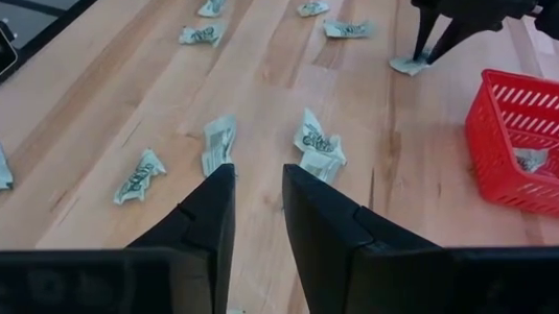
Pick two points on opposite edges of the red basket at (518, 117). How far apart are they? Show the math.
Actual size ≈ 11.3 cm
Opposite edges: (518, 75), (518, 207)
Apparent size = 207 - 75 = 132 px
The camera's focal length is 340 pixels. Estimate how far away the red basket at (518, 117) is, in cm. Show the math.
Distance from the camera = focal length × actual size / apparent size = 340 × 11.3 / 132 = 29.1 cm
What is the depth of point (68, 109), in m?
0.319
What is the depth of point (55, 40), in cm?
38.2
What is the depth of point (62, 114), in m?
0.315
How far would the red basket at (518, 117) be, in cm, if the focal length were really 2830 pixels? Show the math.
Distance from the camera = focal length × actual size / apparent size = 2830 × 11.3 / 132 = 242.3 cm
